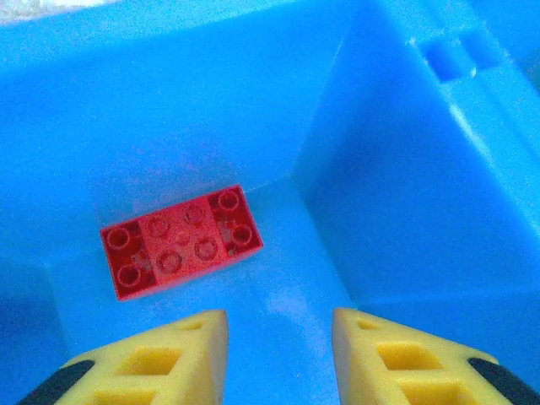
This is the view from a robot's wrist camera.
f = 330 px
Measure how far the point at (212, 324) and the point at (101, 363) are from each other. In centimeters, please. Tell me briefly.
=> Measured point to point, the point at (212, 324) and the point at (101, 363) are 2.4 cm apart.
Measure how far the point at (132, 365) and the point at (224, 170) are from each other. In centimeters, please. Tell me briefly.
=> Measured point to point, the point at (132, 365) and the point at (224, 170) are 9.7 cm apart.
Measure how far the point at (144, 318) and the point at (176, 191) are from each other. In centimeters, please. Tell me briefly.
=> Measured point to point, the point at (144, 318) and the point at (176, 191) are 6.2 cm apart.
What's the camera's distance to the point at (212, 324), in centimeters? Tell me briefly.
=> The distance between the lens and the point at (212, 324) is 7.8 cm.
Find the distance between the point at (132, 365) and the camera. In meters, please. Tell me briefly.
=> The distance between the lens and the point at (132, 365) is 0.067 m.
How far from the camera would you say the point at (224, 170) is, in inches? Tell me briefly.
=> The z-distance from the camera to the point at (224, 170) is 5.9 in.
